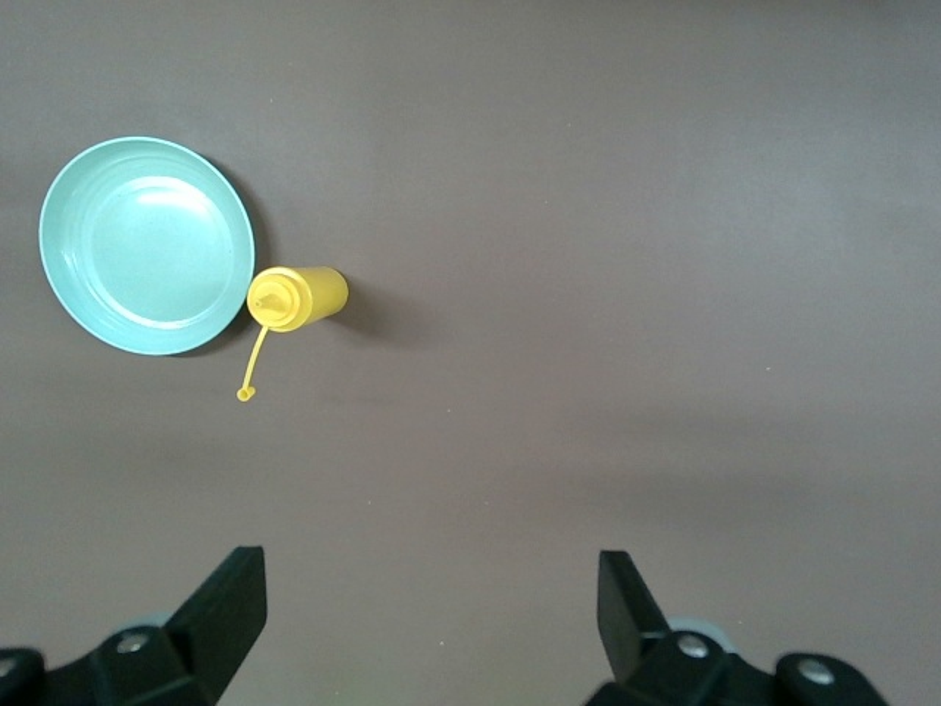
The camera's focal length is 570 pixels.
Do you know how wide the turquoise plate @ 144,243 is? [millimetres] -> 197 mm
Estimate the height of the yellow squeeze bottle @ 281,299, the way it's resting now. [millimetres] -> Its top is 153 mm up.
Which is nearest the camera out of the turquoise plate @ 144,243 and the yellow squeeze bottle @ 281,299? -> The nearer one is the yellow squeeze bottle.
